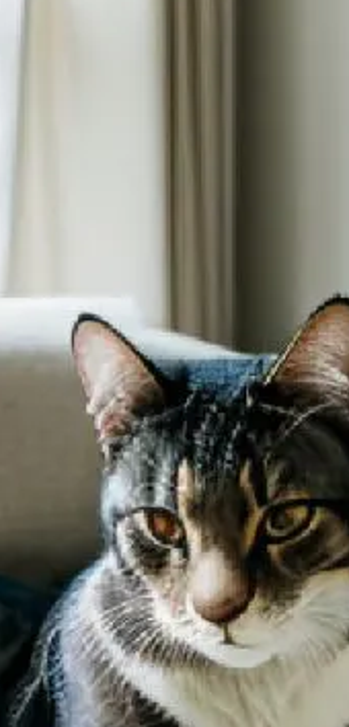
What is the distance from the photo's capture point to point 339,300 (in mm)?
1591

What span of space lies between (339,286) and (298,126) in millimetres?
277

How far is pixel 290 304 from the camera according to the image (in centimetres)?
325

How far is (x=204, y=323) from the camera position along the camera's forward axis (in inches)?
127

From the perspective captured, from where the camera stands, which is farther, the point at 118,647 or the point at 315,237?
the point at 315,237

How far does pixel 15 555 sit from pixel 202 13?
4.03 feet

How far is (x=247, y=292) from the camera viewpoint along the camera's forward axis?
11.0 feet

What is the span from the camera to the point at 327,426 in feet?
5.47

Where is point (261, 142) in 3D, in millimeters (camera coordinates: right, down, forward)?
(146, -369, 3292)

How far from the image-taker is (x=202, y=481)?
161 centimetres

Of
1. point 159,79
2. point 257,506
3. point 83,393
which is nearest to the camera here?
point 257,506

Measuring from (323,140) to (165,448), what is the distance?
5.25ft

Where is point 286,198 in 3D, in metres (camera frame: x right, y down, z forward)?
(0.18, -0.27, 3.25)

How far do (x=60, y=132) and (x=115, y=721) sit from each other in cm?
153

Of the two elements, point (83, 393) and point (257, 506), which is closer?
point (257, 506)

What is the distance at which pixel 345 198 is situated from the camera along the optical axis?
3131mm

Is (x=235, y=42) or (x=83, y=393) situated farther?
(x=235, y=42)

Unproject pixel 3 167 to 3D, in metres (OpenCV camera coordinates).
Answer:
(-0.26, -0.30, 2.98)

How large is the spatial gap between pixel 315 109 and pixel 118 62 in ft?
1.09

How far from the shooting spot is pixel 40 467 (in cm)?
230

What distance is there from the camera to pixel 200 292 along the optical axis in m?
3.21

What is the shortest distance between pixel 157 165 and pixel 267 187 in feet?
0.84

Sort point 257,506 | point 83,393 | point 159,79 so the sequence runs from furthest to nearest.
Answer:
point 159,79 → point 83,393 → point 257,506
